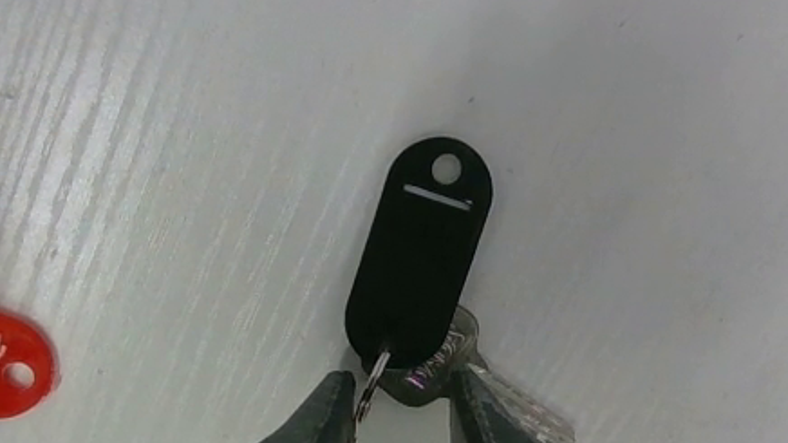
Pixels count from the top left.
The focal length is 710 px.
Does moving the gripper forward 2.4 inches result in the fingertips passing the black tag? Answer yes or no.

Yes

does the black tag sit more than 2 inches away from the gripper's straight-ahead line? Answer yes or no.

No

